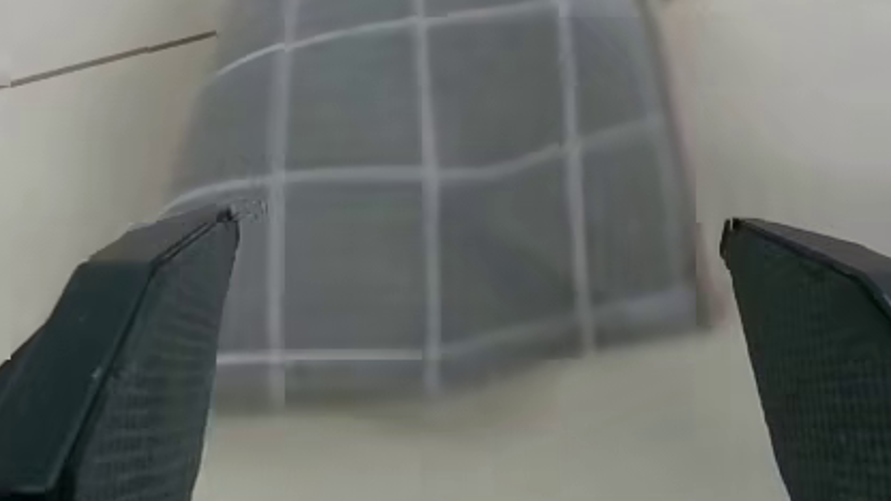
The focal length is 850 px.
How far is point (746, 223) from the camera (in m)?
0.100
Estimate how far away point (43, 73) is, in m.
0.271
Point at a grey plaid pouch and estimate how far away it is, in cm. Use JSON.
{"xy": [433, 129], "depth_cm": 19.9}
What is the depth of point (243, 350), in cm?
17.3
